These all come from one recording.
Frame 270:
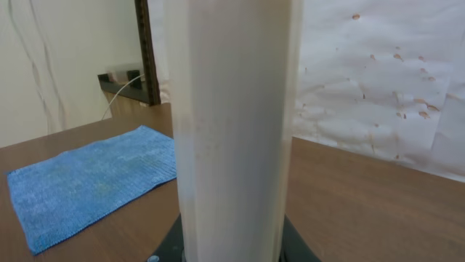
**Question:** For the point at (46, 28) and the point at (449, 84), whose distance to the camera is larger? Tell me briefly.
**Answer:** The point at (46, 28), I'd say.

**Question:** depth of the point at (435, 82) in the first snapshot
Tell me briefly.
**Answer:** Depth: 353 mm.

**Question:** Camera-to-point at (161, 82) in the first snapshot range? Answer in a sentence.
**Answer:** The point at (161, 82) in the first snapshot sits about 926 mm away.

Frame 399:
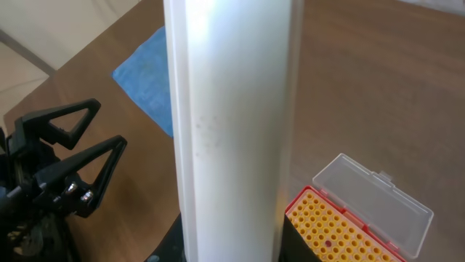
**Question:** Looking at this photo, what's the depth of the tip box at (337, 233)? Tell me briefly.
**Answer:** Looks like 74 mm.

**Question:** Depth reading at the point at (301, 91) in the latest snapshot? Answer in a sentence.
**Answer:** That's 421 mm.

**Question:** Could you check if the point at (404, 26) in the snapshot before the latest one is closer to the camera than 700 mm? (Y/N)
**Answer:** Y

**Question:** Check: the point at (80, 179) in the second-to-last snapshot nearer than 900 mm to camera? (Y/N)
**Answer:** Y

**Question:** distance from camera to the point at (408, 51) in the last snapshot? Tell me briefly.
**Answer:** About 393 mm from the camera.

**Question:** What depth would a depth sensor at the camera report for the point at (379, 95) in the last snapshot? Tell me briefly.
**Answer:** About 375 mm from the camera.

